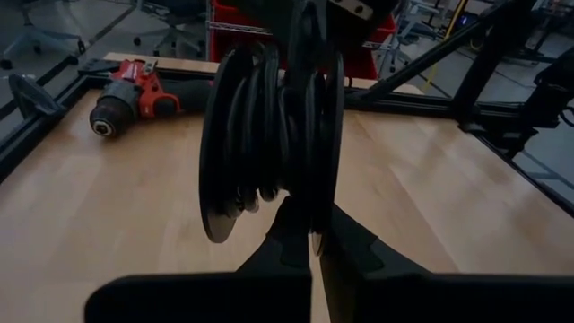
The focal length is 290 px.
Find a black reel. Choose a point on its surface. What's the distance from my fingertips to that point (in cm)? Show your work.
Where the fingertips would meet: at (315, 214), depth: about 11.0 cm
Black reel: at (272, 137), depth: about 9.2 cm
Forward = object depth - fingertip depth = 9.2 - 11.0 = -1.8 cm
Right of the fingertips: about -1.5 cm
Down from the fingertips: about -2.7 cm
Total distance = sqrt(forward^2 + right^2 + down^2) = sqrt((-1.8)^2 + (-1.5)^2 + (-2.7)^2) = 3.6 cm
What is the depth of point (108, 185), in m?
0.32
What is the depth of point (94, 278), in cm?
23.4
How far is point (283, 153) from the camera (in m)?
0.09
